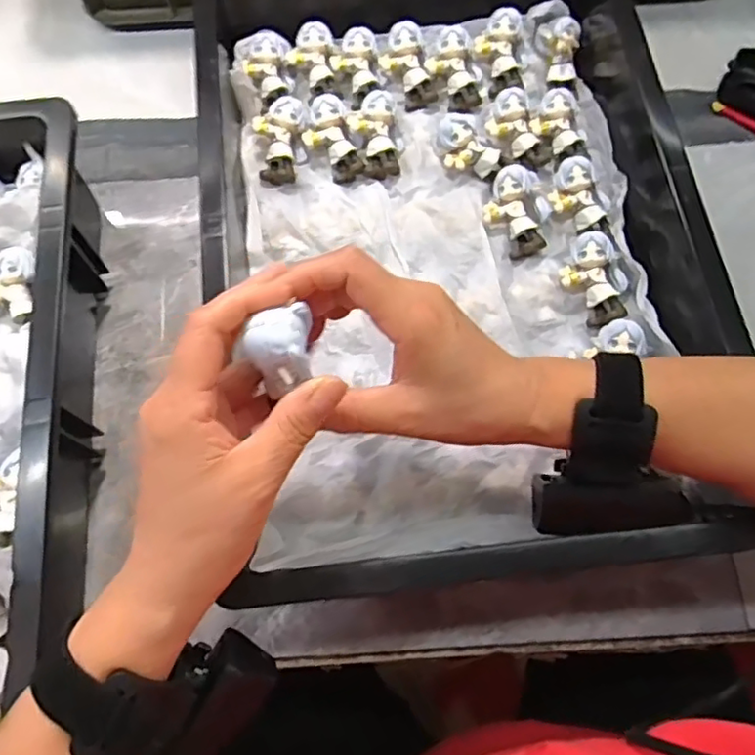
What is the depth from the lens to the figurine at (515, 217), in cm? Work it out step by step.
Opposite edges: (506, 165), (520, 259)
Actual span across the line of sight ≈ 6.3 cm
Span in pixels = sqrt((520 - 506)^2 + (259 - 165)^2) = 95 px
Focal length ≈ 620 px
Distance from the camera = focal length * actual span / span in pixels = 620 * 6.3 / 95 = 41.1 cm
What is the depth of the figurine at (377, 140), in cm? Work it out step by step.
Opposite edges: (368, 92), (383, 180)
Actual span across the line of sight ≈ 6.3 cm
Span in pixels = sqrt((383 - 368)^2 + (180 - 92)^2) = 89 px
Distance from the camera = focal length * actual span / span in pixels = 620 * 6.3 / 89 = 43.9 cm
